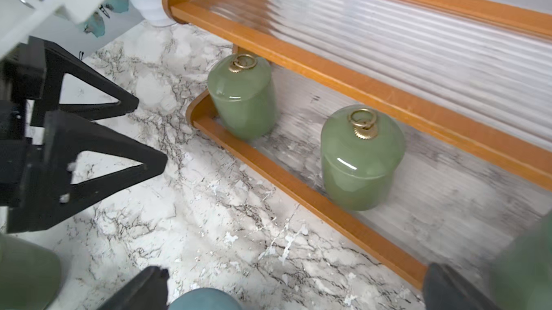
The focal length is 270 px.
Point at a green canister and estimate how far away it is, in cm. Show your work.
Pixel: (361, 140)
Edges: (320, 143), (393, 173)
Size in the image = √((393 − 320)² + (173 − 143)²) = 79 px
True size ≈ 6.4 cm
Distance = focal length × true size ÷ size in the image = 270 × 6.4 ÷ 79 = 21.9 cm
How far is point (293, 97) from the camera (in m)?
0.407
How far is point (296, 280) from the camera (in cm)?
26.9
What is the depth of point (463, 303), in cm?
7.5
